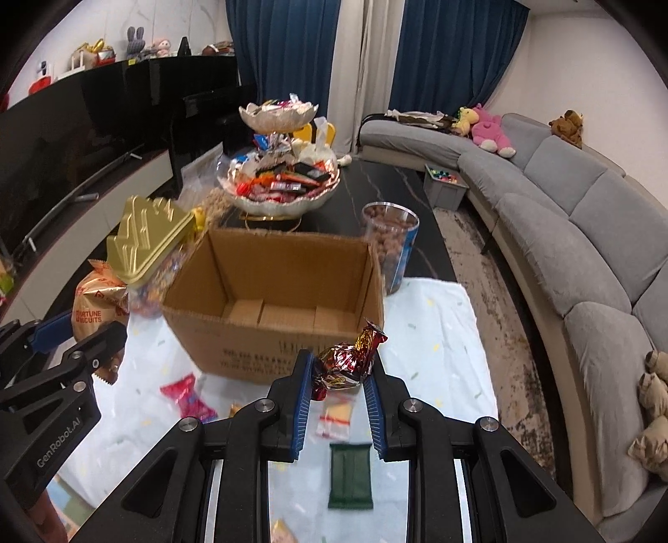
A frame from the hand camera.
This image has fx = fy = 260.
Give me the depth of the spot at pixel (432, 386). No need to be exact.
345 millimetres

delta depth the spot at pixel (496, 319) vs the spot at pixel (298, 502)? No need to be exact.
740 millimetres

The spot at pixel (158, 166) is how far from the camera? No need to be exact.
1200 millimetres

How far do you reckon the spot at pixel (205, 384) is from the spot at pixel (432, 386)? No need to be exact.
332 millimetres

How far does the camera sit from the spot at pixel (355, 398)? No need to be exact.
327 millimetres

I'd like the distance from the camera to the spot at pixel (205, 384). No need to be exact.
317 millimetres

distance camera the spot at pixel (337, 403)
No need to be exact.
315 millimetres

